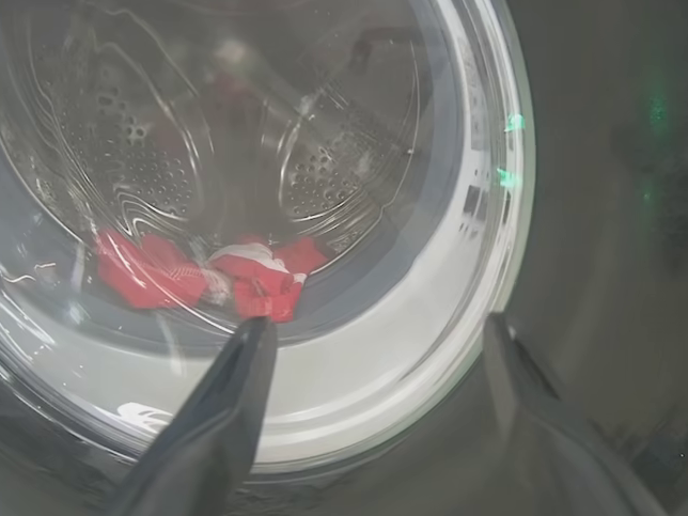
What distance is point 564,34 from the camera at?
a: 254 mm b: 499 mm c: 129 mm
a
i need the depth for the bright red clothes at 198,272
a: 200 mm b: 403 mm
b
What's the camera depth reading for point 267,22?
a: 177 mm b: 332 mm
b
